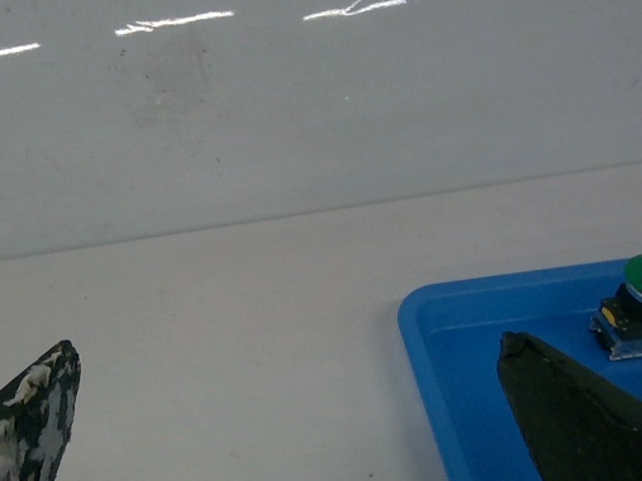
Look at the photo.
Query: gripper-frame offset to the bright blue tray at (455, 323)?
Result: right by 15.4cm, down by 18.9cm and forward by 23.7cm
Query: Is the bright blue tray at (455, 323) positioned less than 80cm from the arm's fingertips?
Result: yes
